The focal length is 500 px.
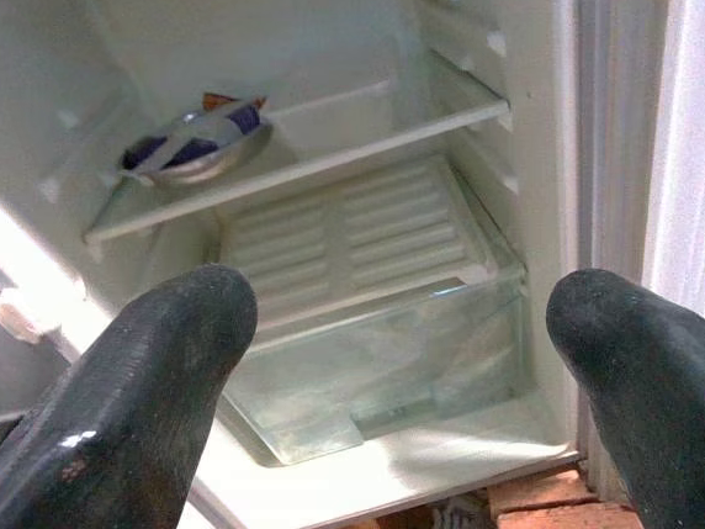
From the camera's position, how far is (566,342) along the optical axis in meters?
0.092

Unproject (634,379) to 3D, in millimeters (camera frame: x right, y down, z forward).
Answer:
(43, 17, 73)

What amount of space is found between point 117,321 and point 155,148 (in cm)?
46.4

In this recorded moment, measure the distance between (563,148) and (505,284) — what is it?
0.207 metres

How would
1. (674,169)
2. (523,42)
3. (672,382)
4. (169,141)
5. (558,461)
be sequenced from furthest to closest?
1. (558,461)
2. (169,141)
3. (523,42)
4. (674,169)
5. (672,382)

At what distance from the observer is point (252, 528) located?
2.012ft

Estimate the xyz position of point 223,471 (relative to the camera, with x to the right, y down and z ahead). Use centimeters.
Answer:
(-14.8, 24.0, 58.1)

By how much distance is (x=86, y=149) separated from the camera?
1.611ft

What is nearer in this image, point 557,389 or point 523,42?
point 523,42

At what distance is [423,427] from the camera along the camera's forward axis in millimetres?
663

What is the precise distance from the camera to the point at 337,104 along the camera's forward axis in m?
0.406

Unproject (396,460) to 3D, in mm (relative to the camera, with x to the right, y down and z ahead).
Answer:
(57, 254, 643)

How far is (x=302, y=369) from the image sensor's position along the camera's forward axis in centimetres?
57.4

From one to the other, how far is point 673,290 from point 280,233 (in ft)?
1.571

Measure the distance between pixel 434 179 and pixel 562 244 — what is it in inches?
10.88

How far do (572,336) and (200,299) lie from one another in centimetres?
6.6

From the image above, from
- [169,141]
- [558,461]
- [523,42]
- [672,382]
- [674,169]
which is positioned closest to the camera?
[672,382]

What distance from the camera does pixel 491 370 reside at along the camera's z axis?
0.620m

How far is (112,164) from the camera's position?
525 millimetres

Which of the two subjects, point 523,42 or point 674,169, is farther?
point 523,42

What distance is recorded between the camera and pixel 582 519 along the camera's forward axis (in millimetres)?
574

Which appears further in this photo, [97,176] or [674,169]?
[97,176]
